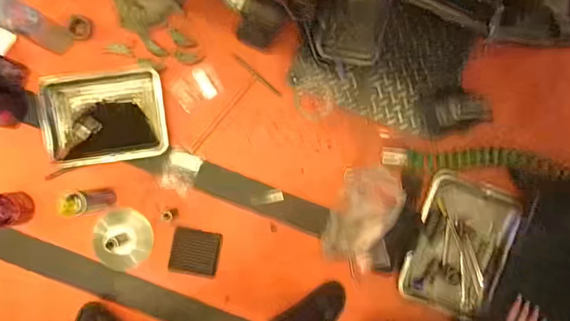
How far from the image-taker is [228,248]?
4.063 feet

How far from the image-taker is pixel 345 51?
1.204 m

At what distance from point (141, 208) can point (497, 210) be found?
1.086 m

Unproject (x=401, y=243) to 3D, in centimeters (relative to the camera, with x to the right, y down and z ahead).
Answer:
(34.7, 24.5, 118.6)

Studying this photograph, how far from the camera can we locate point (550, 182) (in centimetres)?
112.2

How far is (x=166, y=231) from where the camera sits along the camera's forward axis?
120.8 centimetres

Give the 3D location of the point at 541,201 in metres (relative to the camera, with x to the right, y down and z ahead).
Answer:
(0.750, 0.120, 1.166)

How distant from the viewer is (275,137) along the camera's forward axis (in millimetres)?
1221

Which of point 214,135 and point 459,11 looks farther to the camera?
point 214,135

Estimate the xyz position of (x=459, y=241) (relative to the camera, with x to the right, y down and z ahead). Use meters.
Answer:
(0.541, 0.251, 1.235)

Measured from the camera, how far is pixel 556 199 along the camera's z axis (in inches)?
43.71

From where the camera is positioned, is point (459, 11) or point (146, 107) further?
point (146, 107)

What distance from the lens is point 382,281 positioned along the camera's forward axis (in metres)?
1.194

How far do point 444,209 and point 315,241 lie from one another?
404 mm

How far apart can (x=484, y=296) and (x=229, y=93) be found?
100.4 cm

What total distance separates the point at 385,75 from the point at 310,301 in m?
0.731

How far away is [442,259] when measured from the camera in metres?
1.228

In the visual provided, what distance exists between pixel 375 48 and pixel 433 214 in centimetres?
53.1

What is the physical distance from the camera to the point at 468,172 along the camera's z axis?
1.239 m

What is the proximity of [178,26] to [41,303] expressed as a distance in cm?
101.5

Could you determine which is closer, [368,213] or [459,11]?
[459,11]
